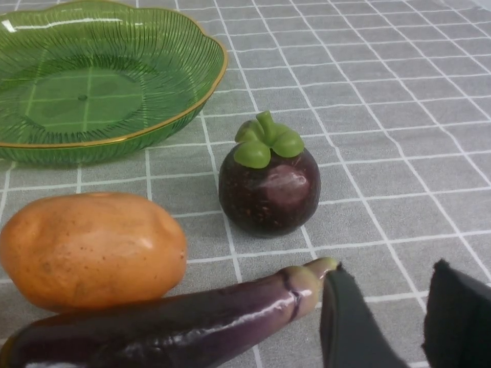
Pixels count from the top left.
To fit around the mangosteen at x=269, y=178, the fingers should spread 60 mm.
